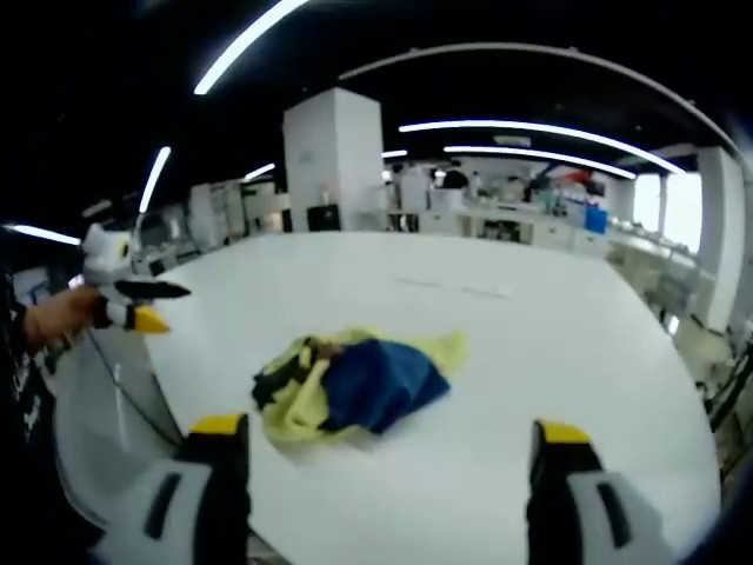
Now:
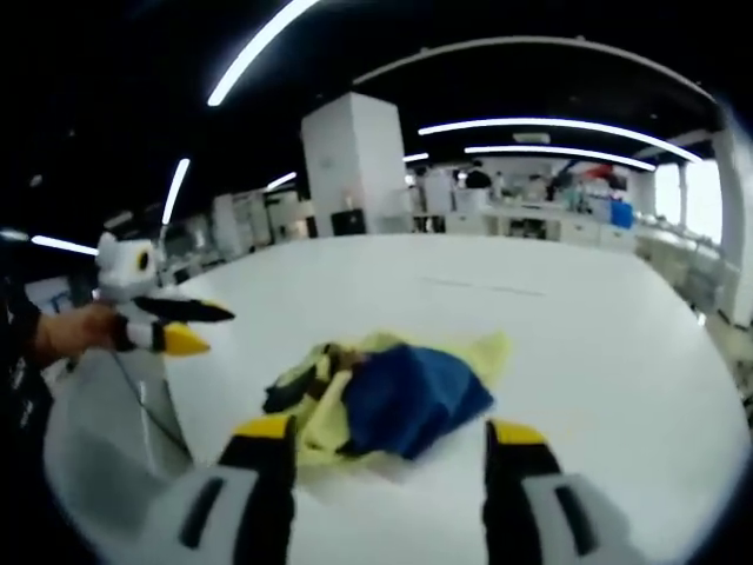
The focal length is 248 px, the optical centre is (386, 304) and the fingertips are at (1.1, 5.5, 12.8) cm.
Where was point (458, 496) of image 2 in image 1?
[419, 467]
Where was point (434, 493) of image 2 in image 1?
[399, 463]
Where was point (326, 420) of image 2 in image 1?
[309, 401]
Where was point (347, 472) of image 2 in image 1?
[326, 445]
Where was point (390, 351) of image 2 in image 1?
[361, 344]
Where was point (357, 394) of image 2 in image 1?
[334, 380]
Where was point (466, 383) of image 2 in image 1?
[426, 372]
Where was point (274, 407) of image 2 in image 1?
[262, 393]
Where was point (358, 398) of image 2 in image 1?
[336, 383]
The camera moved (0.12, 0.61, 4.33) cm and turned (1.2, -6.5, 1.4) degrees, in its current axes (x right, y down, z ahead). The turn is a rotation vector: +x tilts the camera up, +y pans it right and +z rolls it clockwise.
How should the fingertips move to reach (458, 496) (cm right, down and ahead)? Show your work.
Match in image 1: (419, 467)
Lens distortion: too large to triangulate
Depth: about 14.2 cm
Right of the camera: about 5.5 cm
Down from the camera: about 14.7 cm
Offset = (right, down, depth) - fingertips = (5.5, 14.7, 14.2) - (1.1, 5.5, 12.8) = (4.4, 9.2, 1.4) cm
Between the fingers? no
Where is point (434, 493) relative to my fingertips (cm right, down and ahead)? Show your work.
Match in image 1: (399, 463)
Lens distortion: too large to triangulate
Depth: about 14.8 cm
Right of the camera: about 3.8 cm
Down from the camera: about 14.6 cm
Offset = (right, down, depth) - fingertips = (3.8, 14.6, 14.8) - (1.1, 5.5, 12.8) = (2.7, 9.1, 2.0) cm
Between the fingers? no
